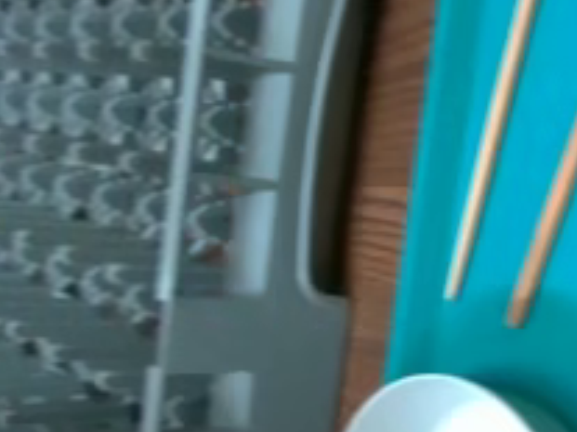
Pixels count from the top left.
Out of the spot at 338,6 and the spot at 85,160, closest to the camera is the spot at 338,6.
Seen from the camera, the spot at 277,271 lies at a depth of 41cm.
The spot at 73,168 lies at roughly 63cm from the camera.
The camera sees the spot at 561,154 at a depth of 36cm.
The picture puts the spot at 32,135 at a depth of 67cm.
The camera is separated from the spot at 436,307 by 40cm.
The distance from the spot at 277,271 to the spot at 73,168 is 26cm.
